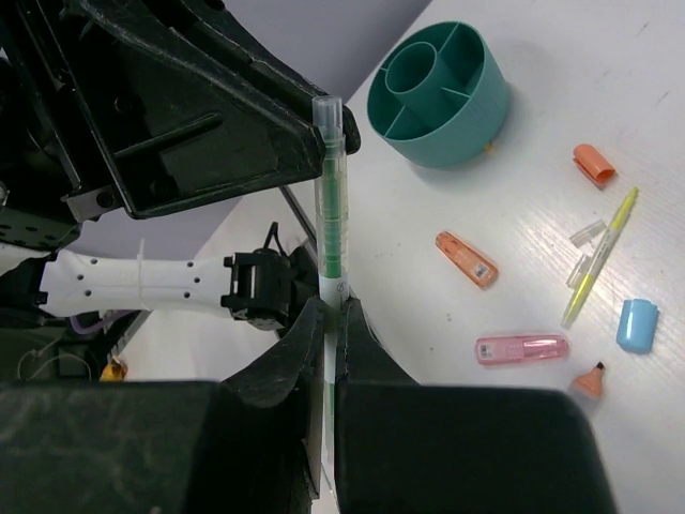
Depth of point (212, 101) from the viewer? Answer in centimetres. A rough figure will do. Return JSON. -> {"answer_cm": 13}
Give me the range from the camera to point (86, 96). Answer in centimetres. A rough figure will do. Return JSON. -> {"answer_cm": 14}
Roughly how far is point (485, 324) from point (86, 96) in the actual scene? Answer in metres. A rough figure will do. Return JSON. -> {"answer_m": 0.40}
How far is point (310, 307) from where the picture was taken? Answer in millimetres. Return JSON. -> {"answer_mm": 130}
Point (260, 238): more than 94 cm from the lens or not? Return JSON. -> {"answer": false}
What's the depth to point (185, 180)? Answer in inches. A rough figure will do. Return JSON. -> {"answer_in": 6}
